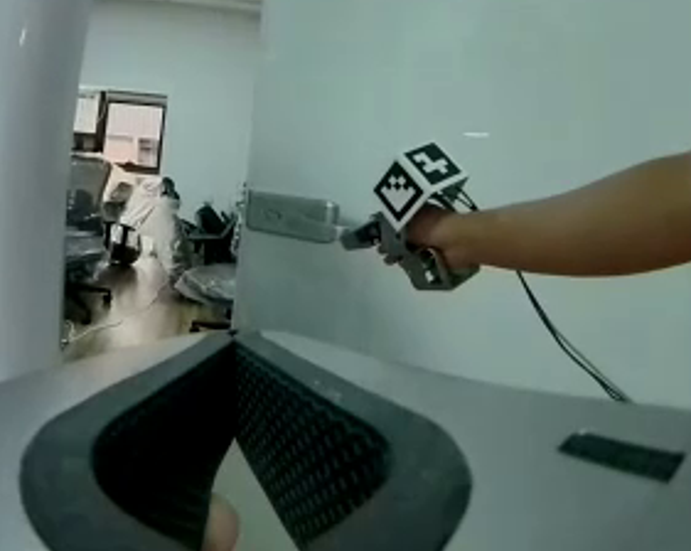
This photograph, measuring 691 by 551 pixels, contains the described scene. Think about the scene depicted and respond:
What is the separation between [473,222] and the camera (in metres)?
0.42

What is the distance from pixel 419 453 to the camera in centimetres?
7.4

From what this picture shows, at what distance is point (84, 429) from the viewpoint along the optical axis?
61 mm

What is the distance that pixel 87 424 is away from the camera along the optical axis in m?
0.06

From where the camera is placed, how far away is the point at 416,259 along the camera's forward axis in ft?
1.57

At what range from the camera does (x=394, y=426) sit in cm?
7.8

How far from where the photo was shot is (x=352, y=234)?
0.53 meters
